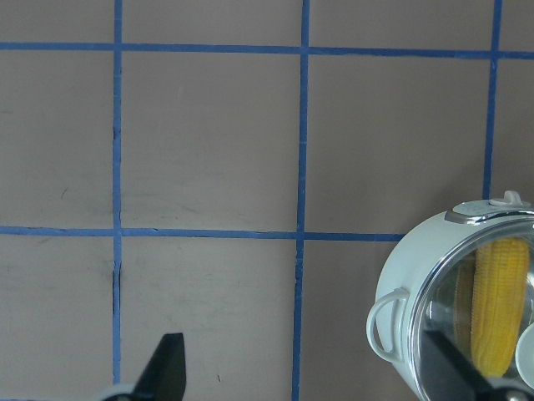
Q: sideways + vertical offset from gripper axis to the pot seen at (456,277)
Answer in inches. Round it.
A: right by 9 inches / down by 3 inches
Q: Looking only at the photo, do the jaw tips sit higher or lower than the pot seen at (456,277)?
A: lower
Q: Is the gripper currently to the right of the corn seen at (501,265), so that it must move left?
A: no
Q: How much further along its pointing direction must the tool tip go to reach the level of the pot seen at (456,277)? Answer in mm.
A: approx. 311 millimeters
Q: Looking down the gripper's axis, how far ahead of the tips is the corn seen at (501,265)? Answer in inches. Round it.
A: approx. 10 inches
